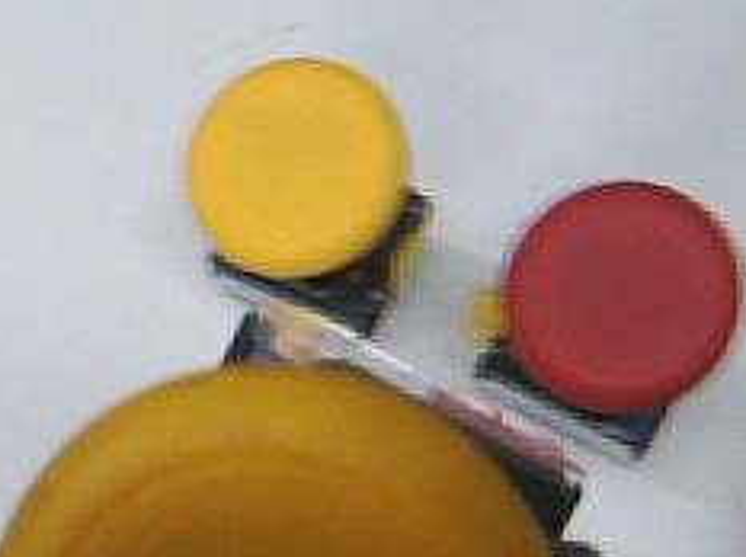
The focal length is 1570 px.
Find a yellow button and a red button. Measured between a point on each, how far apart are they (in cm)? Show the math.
Yellow button: at (296, 161), depth ≈ 26.4 cm
Red button: at (622, 276), depth ≈ 25.3 cm
Gap across the image ≈ 5.6 cm
Depth gap = 26.4 − 25.3 = 1.1 cm
Straight-line distance = √(gap across the image² + depth gap²) = √(5.6² + 1.1²) = 5.7 cm
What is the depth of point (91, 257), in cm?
34.3
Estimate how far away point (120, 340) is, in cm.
33.9
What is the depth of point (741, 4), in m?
0.337
